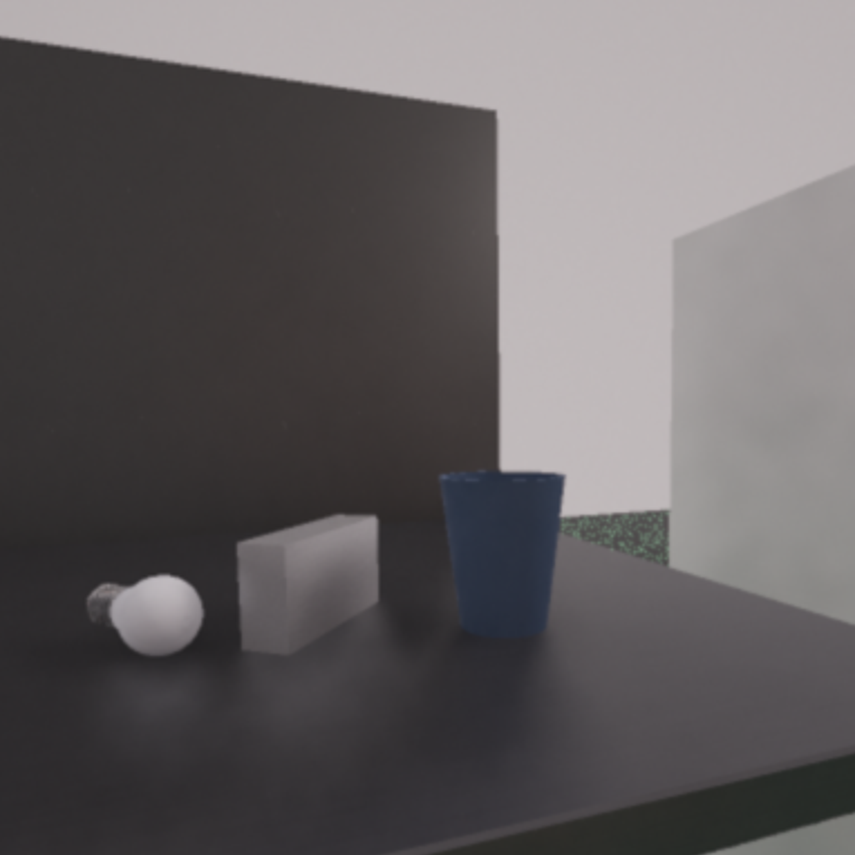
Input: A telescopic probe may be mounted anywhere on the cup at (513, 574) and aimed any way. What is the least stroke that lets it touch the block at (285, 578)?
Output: 2.7 inches.
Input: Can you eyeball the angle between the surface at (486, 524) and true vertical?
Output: 7 degrees.
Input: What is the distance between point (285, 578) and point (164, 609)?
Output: 2.7 inches.
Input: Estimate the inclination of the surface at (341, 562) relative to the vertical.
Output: 0 degrees.
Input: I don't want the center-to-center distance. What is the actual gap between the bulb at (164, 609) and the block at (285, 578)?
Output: 0.9 inches.
